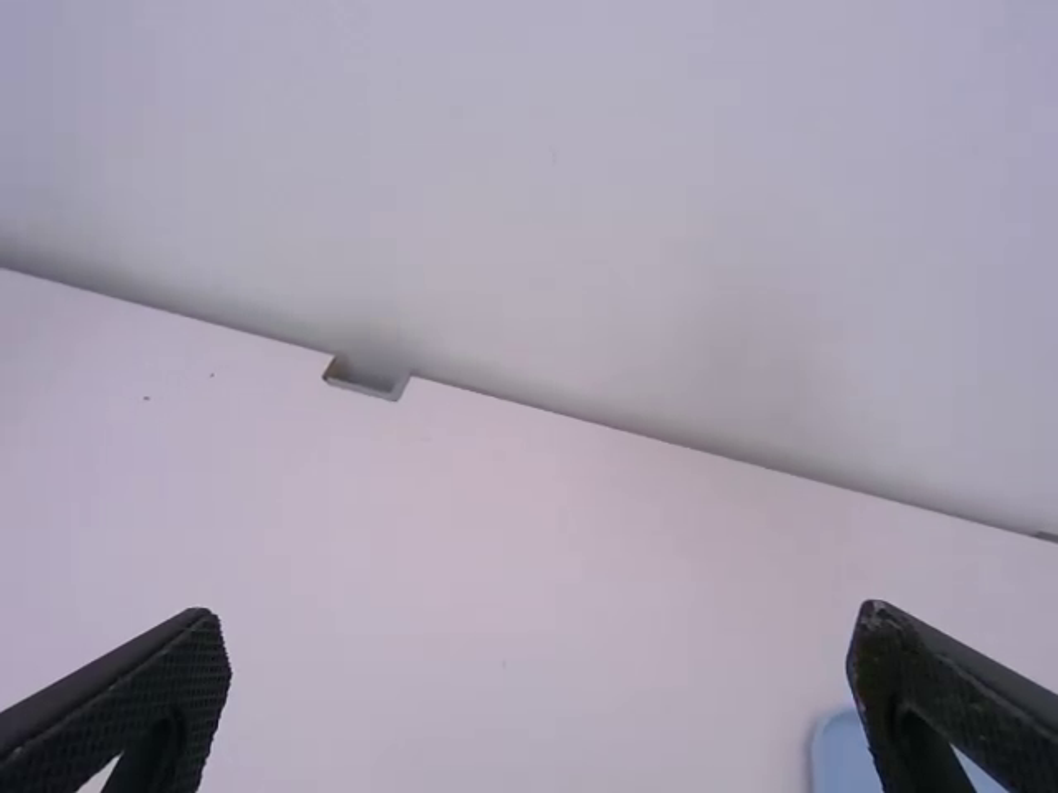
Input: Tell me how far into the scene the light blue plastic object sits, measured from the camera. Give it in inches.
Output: 14.7
